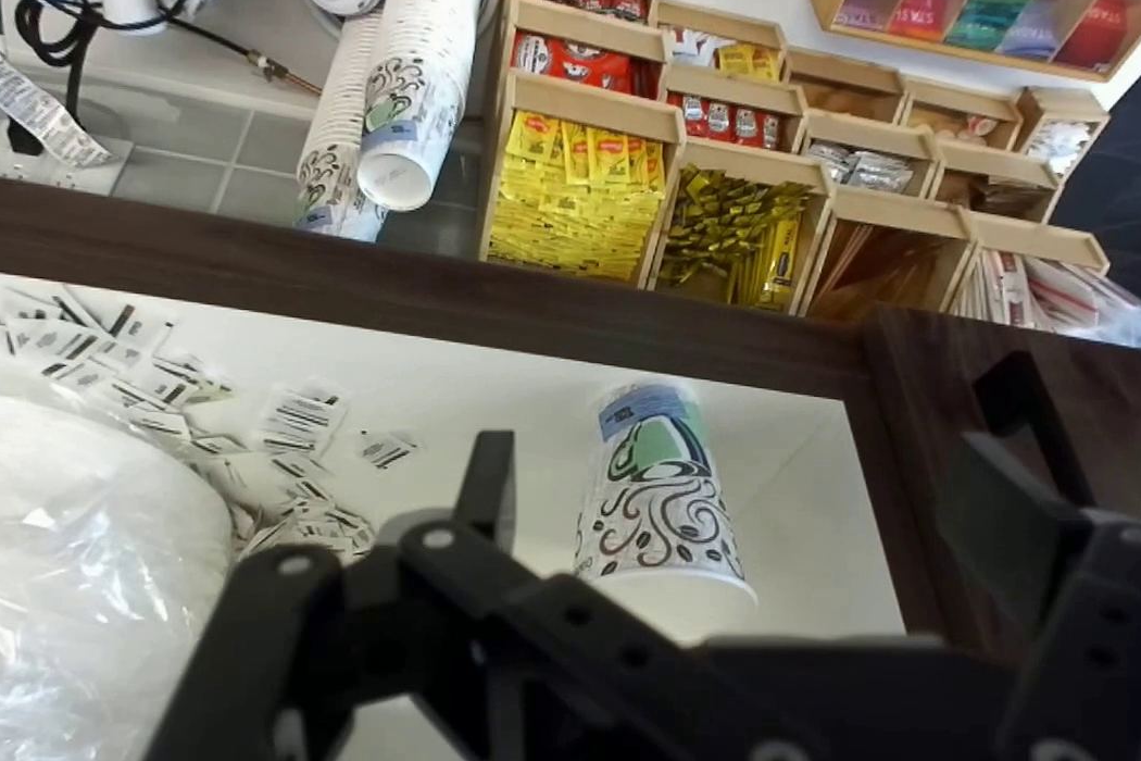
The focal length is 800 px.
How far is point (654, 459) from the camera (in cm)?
37.1
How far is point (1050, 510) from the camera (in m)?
0.126
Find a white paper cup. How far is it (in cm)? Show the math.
Position in the image: (413, 91)
Endpoints: (401, 211), (420, 59)
Span in the image = √((420 - 401)² + (211 - 59)²) = 153 px
Physical span ≈ 12.9 cm
Distance from the camera = focal length · physical span / span in the image = 800 · 12.9 / 153 = 67.5 cm
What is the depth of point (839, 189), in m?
0.818
